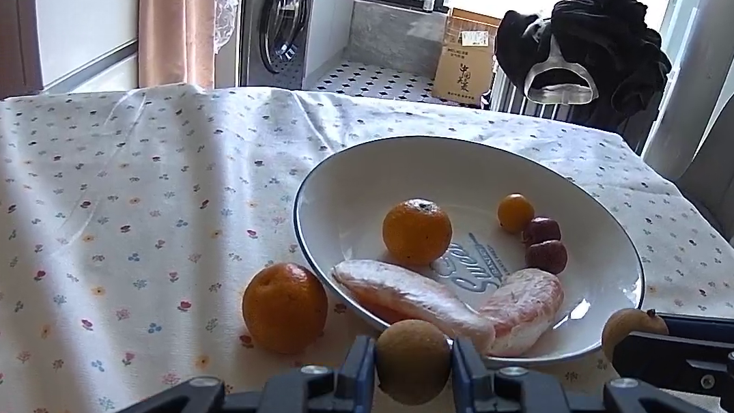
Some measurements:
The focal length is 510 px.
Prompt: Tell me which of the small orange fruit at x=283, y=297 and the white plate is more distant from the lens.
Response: white plate

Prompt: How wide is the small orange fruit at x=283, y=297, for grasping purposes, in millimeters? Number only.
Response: 41

